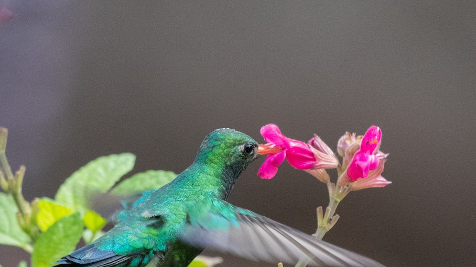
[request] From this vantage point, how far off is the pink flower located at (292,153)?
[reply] Roughly 213 millimeters.
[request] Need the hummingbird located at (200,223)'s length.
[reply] Roughly 78 millimeters.
